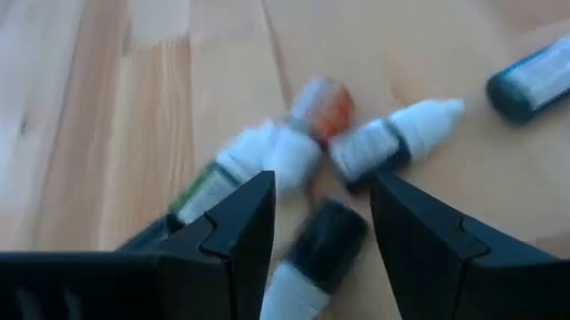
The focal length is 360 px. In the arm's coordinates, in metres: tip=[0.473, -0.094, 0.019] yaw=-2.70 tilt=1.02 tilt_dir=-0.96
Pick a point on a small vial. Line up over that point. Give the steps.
Small vial: at (551, 73)
Going straight down, the gripper lands at: (329, 196)
Error right in the image ≈ 0.074 m
Error up in the image ≈ 0.028 m
Image right, in the arm's axes = (cos(yaw), sin(yaw)) = (cos(-2.70), sin(-2.70)) = (-0.904, -0.427)
Image up, in the arm's axes = (-sin(yaw), cos(yaw)) = (0.427, -0.904)
Move = error right * image right + error up * image up = 0.074 * (-0.904, -0.427) + 0.028 * (0.427, -0.904) = (-0.055, -0.057) m
Goal = tip + move = (0.473, -0.094) + (-0.055, -0.057) = (0.418, -0.151) m
Length of the move = sqrt((-0.055)^2 + (-0.057)^2) = 0.079 m
Lined up to begin with (within 0.02 m)? 0.079 >= 0.02, so no
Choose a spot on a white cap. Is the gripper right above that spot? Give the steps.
White cap: at (423, 122)
Going straight down, the gripper lands at: (329, 196)
Error right in the image ≈ 0.034 m
Error up in the image ≈ 0.020 m
Image right, in the arm's axes = (cos(yaw), sin(yaw)) = (cos(-2.70), sin(-2.70)) = (-0.904, -0.427)
Image up, in the arm's axes = (-sin(yaw), cos(yaw)) = (0.427, -0.904)
Move = error right * image right + error up * image up = 0.034 * (-0.904, -0.427) + 0.020 * (0.427, -0.904) = (-0.022, -0.033) m
Goal = tip + move = (0.473, -0.094) + (-0.022, -0.033) = (0.451, -0.127) m
Length of the move = sqrt((-0.022)^2 + (-0.033)^2) = 0.040 m
Lined up (within 0.02 m)? 0.040 >= 0.02, so no
